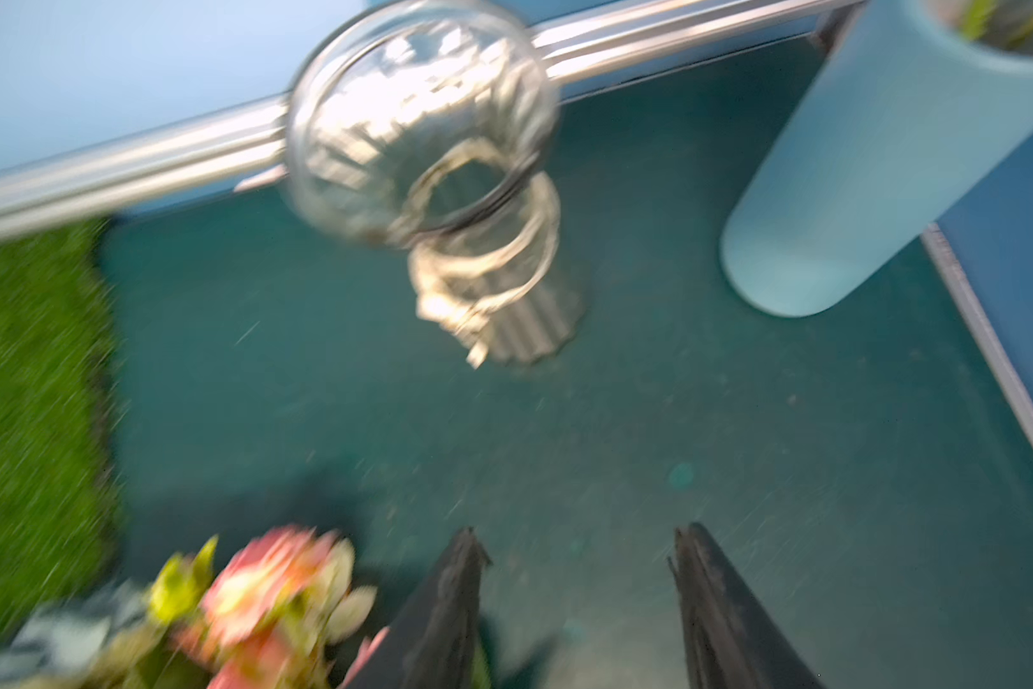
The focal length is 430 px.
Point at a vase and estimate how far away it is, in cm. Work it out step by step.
Pixel: (887, 152)
Endpoints: (836, 45), (969, 190)
Size in pixels = sqrt((969 - 836)^2 + (190 - 45)^2) = 197 px
Actual size: about 8.1 cm
Distance from the camera = focal length * actual size / size in pixels = 430 * 8.1 / 197 = 17.7 cm
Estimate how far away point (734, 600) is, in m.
0.067
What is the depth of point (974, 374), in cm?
31.2
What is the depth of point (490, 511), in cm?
31.2
